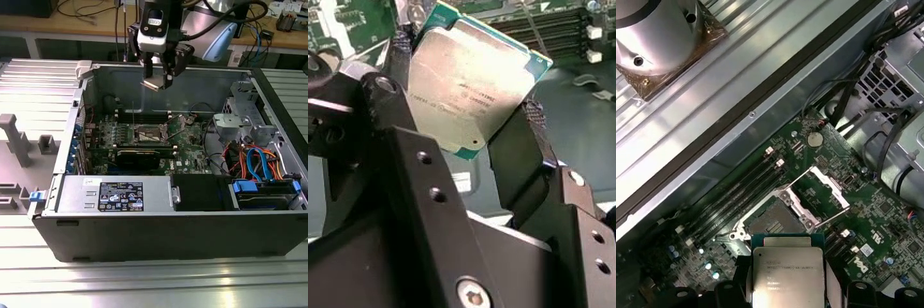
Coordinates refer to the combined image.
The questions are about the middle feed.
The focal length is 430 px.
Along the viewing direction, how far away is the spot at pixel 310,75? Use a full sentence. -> The estimated depth of the spot at pixel 310,75 from the camera is 9.8cm.
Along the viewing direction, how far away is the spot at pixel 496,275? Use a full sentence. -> The estimated depth of the spot at pixel 496,275 from the camera is 8.2cm.
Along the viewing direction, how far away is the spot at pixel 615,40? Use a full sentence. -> The estimated depth of the spot at pixel 615,40 from the camera is 32.4cm.
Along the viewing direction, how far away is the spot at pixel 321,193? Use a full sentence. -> The estimated depth of the spot at pixel 321,193 from the camera is 27.2cm.
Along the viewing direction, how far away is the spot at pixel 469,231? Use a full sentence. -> The estimated depth of the spot at pixel 469,231 from the camera is 7.7cm.
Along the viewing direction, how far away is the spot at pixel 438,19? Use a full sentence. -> The estimated depth of the spot at pixel 438,19 from the camera is 13.6cm.
